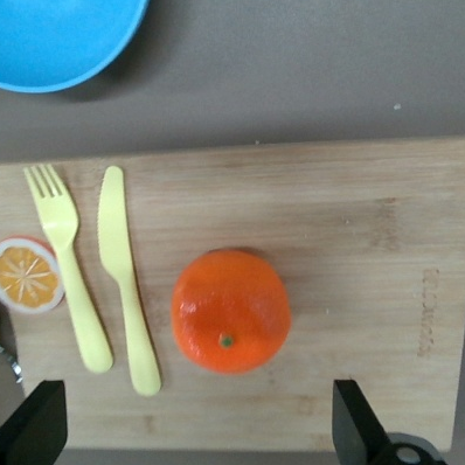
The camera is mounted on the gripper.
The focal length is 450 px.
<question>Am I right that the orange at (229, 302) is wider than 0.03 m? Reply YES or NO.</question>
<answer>YES</answer>
